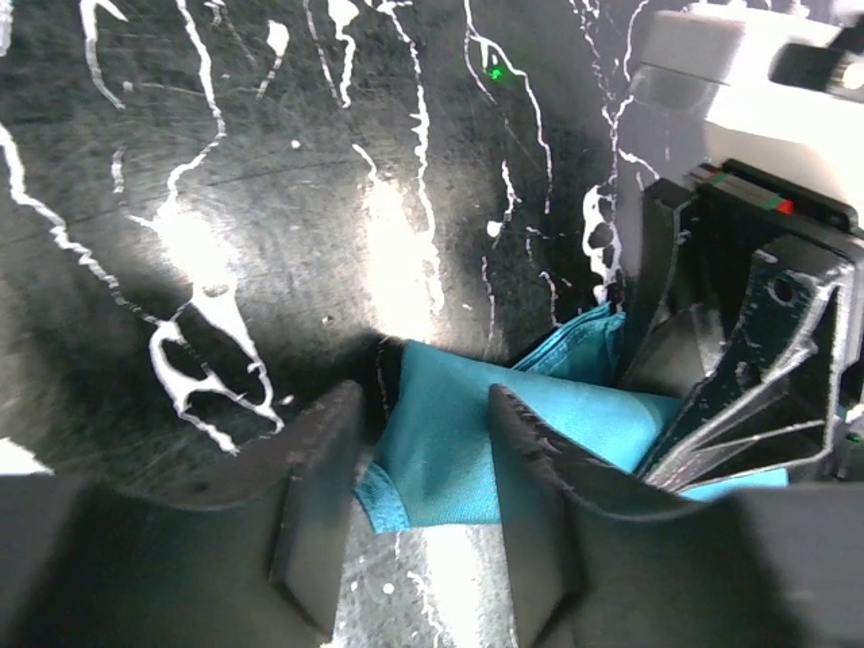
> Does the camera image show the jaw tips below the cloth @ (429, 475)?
no
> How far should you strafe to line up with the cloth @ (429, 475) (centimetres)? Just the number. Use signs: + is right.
0.1
